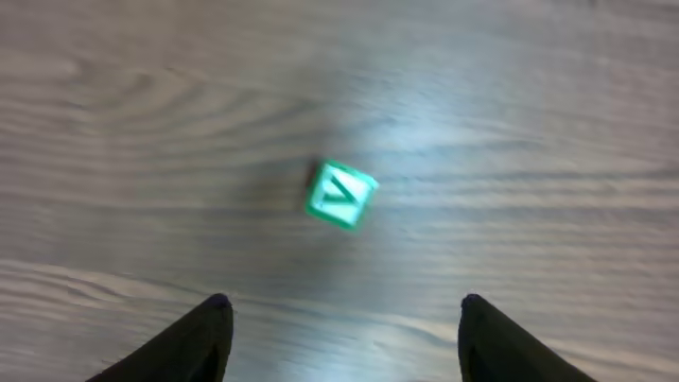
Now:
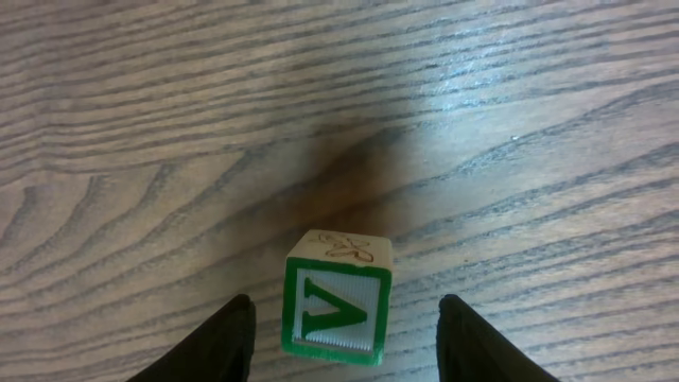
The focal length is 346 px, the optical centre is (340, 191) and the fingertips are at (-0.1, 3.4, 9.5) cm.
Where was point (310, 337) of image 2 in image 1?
[324, 207]
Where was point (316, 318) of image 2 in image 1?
[330, 197]
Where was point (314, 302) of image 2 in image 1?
[332, 187]
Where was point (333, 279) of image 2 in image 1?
[345, 176]
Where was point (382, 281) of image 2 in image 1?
[369, 185]
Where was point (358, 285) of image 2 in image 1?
[355, 184]
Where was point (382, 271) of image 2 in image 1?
[370, 180]
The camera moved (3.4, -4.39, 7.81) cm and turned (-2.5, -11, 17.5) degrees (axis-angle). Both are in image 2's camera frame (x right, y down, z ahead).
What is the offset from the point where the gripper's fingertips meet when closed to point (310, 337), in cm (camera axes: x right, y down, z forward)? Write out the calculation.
Match in image 1: (324, 207)
Lens distortion: small
Corrected for the turn = (324, 207) rotated by (2.5, 11, -17.5) degrees = (393, 186)
Shift in y = 186 - 337 = -151 px
Pixels from centre = 186 - 191 = -5 px
Depth = (focal length · move down - pixels from centre · move ahead) / shift = (346 · (-4.39) - (-5) · 7.81) / (-151) = (-1518.94 - (-39.05)) / (-151) = -1479.89 / (-151) = 9.8 cm
Right of the camera = (x - centre x) · depth / focal length = (310 - 340) · 9.8 / 346 = -0.8 cm
Down from the camera = (y - centre y) · depth / focal length = (337 - 191) · 9.8 / 346 = 4.1 cm
Offset = (right, down, depth) - fingertips = (-0.8, 4.1, 9.8) - (-0.1, 3.4, 9.5) = (-0.7, 0.7, 0.3) cm
Between the fingers? yes
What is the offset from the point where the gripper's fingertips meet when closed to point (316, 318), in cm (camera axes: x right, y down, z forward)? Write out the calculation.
Match in image 1: (330, 197)
Lens distortion: small
Corrected for the turn = (330, 197) rotated by (2.5, 11, -17.5) degrees = (396, 175)
Shift in y = 175 - 318 = -143 px
Pixels from centre = 175 - 191 = -16 px
Depth = (focal length · move down - pixels from centre · move ahead) / shift = (346 · (-4.39) - (-16) · 7.81) / (-143) = (-1518.94 - (-124.96)) / (-143) = -1393.98 / (-143) = 9.7 cm
Right of the camera = (x - centre x) · depth / focal length = (316 - 340) · 9.7 / 346 = -0.7 cm
Down from the camera = (y - centre y) · depth / focal length = (318 - 191) · 9.7 / 346 = 3.6 cm
Offset = (right, down, depth) - fingertips = (-0.7, 3.6, 9.7) - (-0.1, 3.4, 9.5) = (-0.6, 0.2, 0.2) cm
Between the fingers? yes
